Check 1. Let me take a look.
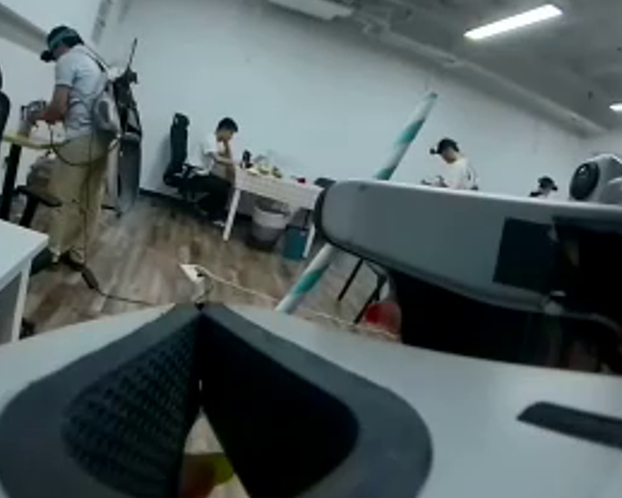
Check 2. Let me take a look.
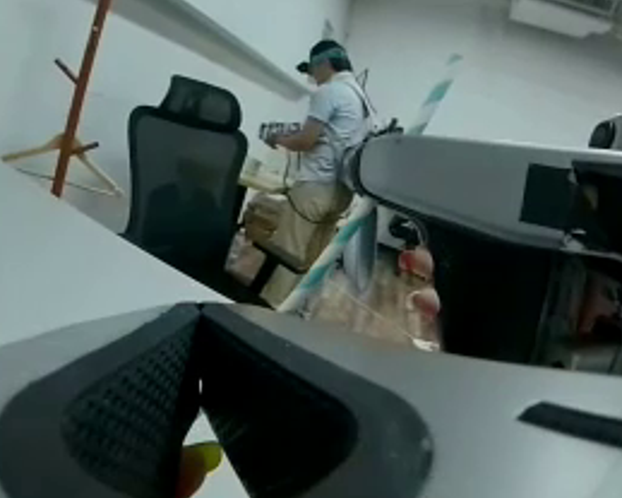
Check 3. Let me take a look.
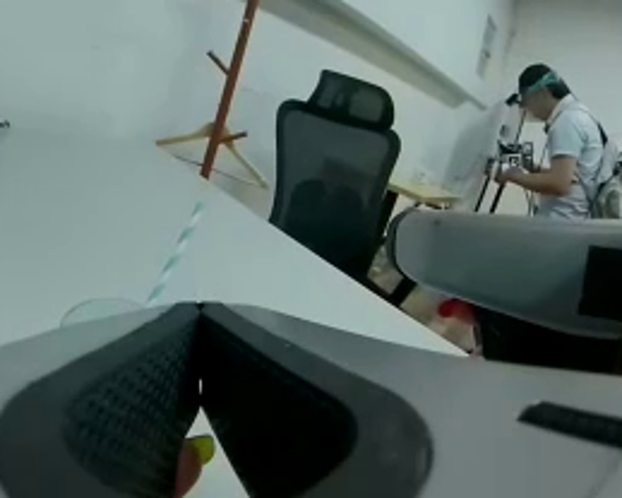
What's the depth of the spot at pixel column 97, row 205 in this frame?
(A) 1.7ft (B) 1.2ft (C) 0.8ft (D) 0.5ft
(A)
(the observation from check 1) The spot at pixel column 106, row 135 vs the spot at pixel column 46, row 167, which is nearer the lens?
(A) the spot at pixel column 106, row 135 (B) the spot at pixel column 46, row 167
(A)
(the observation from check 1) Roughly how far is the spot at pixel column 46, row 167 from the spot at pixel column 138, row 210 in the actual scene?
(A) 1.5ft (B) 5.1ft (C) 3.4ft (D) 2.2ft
(C)
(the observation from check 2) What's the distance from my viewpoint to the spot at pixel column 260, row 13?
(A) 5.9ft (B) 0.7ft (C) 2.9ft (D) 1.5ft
(A)
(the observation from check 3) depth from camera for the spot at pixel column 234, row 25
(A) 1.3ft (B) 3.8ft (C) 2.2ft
(B)
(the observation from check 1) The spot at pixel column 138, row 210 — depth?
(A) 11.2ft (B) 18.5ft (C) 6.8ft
(A)
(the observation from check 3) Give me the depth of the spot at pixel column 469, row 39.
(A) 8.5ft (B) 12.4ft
(A)
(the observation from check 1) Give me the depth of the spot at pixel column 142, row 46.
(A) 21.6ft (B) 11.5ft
(B)
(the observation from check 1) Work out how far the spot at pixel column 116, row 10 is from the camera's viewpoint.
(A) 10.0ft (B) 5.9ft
(A)
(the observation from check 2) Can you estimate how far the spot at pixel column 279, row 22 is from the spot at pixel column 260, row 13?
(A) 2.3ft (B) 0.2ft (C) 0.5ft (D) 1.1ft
(D)
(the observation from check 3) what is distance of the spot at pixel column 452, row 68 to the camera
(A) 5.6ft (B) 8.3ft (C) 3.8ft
(B)
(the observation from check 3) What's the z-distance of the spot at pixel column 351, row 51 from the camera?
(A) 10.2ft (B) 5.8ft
(B)
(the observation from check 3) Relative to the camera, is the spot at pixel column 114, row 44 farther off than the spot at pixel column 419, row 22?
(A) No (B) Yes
(A)
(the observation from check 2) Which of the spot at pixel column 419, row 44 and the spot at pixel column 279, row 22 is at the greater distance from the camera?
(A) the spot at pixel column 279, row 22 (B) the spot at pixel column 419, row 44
(B)
